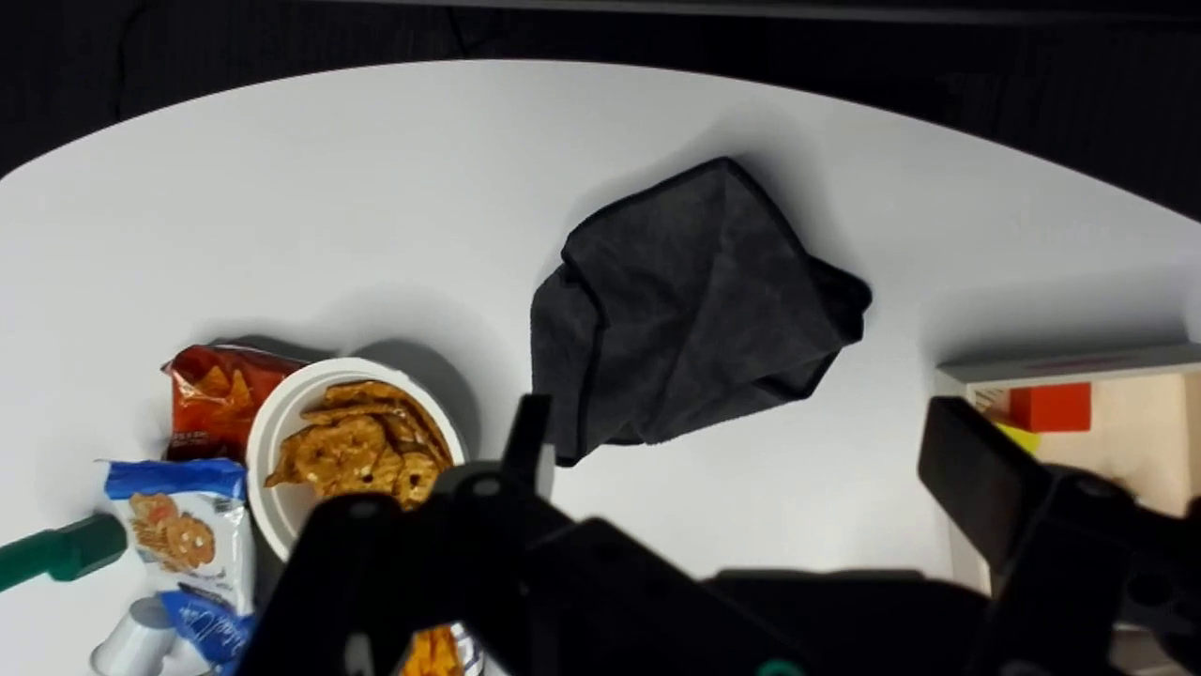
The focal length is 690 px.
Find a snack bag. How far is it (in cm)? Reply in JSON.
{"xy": [176, 499], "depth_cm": 45.7}
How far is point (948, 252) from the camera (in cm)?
40.4
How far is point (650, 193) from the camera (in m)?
0.411
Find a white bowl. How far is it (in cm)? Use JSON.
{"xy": [281, 505], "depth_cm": 46.2}
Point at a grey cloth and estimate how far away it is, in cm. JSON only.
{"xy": [694, 322], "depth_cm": 40.5}
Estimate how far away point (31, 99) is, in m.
1.468
